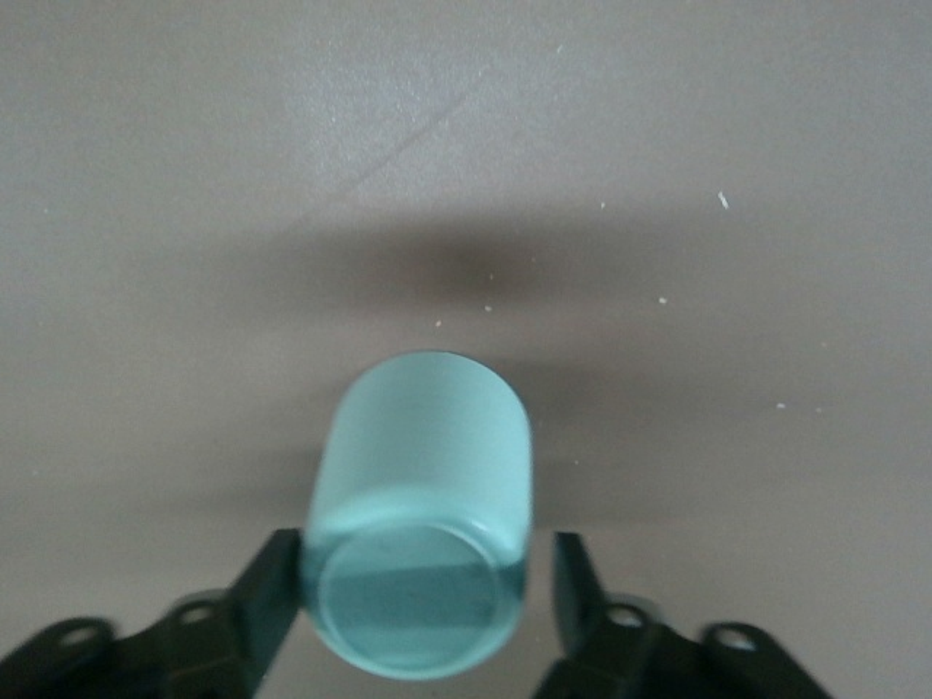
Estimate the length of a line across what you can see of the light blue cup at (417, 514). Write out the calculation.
Real size ≈ 5.4 cm
Edge pixels: (312, 503), (531, 527)
Apparent size = √((531 − 312)² + (527 − 503)²) = 220 px
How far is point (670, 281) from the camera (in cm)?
19.3
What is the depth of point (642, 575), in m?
0.227
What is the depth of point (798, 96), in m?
0.176
